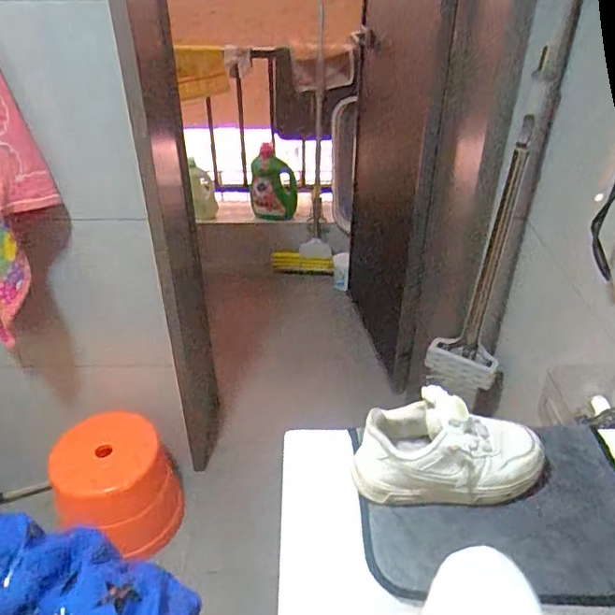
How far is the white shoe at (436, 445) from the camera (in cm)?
55.7
